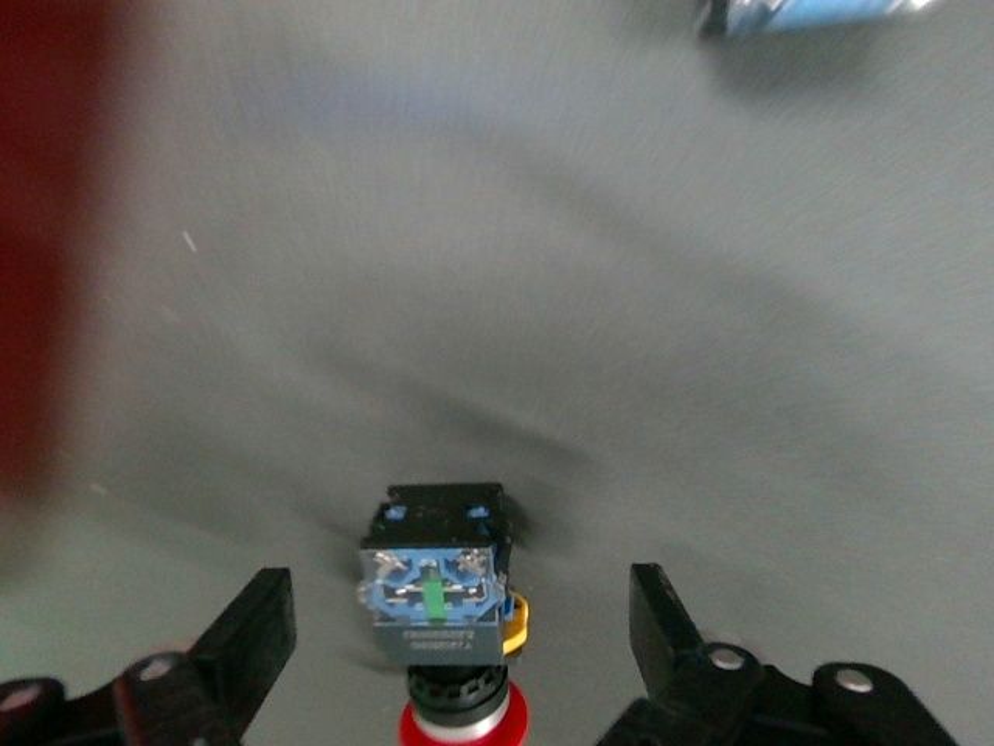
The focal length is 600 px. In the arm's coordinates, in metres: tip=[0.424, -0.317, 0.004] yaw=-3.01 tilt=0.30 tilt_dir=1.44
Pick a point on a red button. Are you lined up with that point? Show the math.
Red button: at (443, 600)
Spot straight below the gripper: (464, 607)
Offset right in the picture ≈ -0.001 m
Offset up in the picture ≈ 0.020 m
Picture right, in the arm's axes = (cos(yaw), sin(yaw)) = (cos(-3.01), sin(-3.01)) = (-0.991, -0.131)
Picture up, in the arm's axes = (-sin(yaw), cos(yaw)) = (0.131, -0.991)
Move = offset right * picture right + offset up * picture up = -0.001 * (-0.991, -0.131) + 0.020 * (0.131, -0.991) = (0.004, -0.020) m
Target = tip + move = (0.424, -0.317) + (0.004, -0.020) = (0.428, -0.337) m
Length of the move = sqrt(0.004^2 + (-0.020)^2) = 0.02040 m
Lined up (within 0.02 m)? 0.02040 >= 0.02, so no
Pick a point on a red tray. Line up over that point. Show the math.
Red tray: at (47, 233)
Spot straight below the gripper: (464, 607)
Offset right in the picture ≈ -0.102 m
Offset up in the picture ≈ 0.099 m
Picture right, in the arm's axes = (cos(yaw), sin(yaw)) = (cos(-3.01), sin(-3.01)) = (-0.991, -0.131)
Picture up, in the arm's axes = (-sin(yaw), cos(yaw)) = (0.131, -0.991)
Move = offset right * picture right + offset up * picture up = -0.102 * (-0.991, -0.131) + 0.099 * (0.131, -0.991) = (0.114, -0.085) m
Target = tip + move = (0.424, -0.317) + (0.114, -0.085) = (0.538, -0.402) m
Length of the move = sqrt(0.114^2 + (-0.085)^2) = 0.142 m
Lined up before the move (within 0.02 m)? 0.142 >= 0.02, so no
